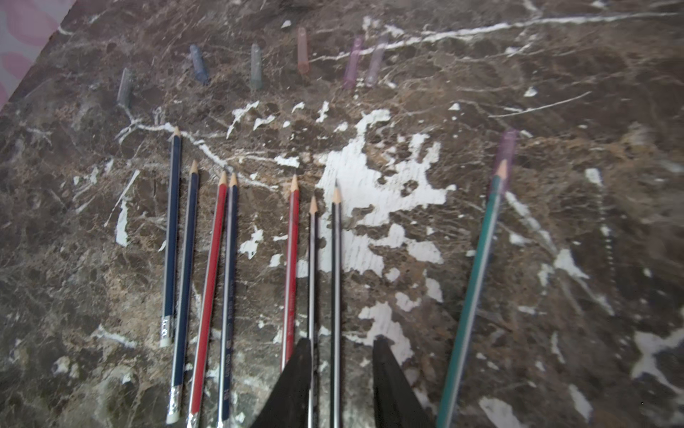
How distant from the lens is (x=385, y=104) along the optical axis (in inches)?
7.71

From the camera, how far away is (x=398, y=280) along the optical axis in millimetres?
156

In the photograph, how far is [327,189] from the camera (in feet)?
0.61

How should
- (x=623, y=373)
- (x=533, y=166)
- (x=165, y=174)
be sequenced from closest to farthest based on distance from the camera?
(x=623, y=373) < (x=533, y=166) < (x=165, y=174)

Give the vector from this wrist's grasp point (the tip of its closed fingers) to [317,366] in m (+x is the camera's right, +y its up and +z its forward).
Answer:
(-0.014, -0.038, 0.055)

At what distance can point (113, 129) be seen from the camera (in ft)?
0.84

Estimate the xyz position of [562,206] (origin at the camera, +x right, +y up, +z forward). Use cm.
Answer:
(13.9, 0.5, 14.9)

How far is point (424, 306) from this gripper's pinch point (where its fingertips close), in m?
0.07

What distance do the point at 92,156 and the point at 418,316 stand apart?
343mm

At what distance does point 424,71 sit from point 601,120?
0.405 ft

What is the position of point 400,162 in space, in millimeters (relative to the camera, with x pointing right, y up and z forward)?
(46, 37, 179)

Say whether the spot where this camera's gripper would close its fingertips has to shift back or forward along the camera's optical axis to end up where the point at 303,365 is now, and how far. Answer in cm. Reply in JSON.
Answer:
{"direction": "back", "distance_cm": 1.7}

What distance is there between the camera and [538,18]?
191mm

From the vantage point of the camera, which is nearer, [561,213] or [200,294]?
[561,213]

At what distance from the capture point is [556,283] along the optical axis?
0.14 m

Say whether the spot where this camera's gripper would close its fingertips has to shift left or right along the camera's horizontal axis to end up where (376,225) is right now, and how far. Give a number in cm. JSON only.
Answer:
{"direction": "right", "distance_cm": 2.6}

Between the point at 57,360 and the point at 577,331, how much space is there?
363 millimetres

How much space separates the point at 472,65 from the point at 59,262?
1.286ft

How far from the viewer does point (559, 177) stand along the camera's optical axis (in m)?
0.15

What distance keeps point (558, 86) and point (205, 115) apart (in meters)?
0.29

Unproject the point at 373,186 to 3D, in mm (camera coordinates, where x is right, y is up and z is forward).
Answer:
(26, 20, 178)

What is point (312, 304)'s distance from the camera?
158 mm

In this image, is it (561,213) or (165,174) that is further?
(165,174)

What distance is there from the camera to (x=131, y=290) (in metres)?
0.19

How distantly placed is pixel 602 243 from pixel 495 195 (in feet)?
0.20

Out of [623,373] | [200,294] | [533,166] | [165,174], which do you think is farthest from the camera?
[165,174]

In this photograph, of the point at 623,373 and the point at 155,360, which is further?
the point at 155,360
